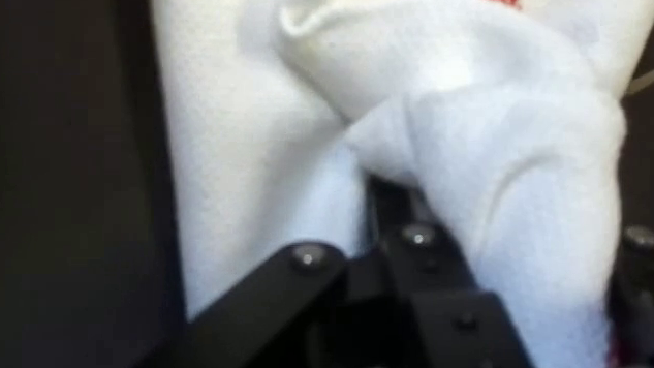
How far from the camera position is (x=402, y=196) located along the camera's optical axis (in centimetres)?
14.6

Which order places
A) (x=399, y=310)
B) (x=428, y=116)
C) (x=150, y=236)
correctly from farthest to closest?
(x=150, y=236)
(x=428, y=116)
(x=399, y=310)

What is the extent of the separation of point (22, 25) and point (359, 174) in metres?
0.070

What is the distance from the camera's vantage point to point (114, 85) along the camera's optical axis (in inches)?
5.96

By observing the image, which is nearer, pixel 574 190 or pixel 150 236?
pixel 574 190

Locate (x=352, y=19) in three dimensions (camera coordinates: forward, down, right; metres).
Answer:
(0.142, -0.031, 0.005)

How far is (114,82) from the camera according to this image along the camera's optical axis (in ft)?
0.496

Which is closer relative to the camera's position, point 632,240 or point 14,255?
point 632,240

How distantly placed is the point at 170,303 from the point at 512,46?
95mm

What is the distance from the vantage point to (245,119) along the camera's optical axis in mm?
148

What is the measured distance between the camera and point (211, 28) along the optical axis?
0.470 feet

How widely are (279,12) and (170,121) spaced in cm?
3.1

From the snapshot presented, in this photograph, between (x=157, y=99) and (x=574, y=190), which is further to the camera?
(x=157, y=99)

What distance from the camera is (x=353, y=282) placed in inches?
4.96

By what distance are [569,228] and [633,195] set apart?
0.102 metres

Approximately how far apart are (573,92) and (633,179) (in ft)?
0.296

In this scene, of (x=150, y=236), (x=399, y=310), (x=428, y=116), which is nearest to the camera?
(x=399, y=310)

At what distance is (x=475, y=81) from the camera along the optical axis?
0.141 meters

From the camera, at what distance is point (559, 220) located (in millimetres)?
125

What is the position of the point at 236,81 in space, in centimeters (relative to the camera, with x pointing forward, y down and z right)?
(14.7, -2.0, -1.8)

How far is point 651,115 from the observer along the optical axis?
0.205 metres

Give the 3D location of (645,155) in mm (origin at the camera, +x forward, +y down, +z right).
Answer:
(211, -8, 89)

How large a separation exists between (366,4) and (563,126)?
4.3 cm
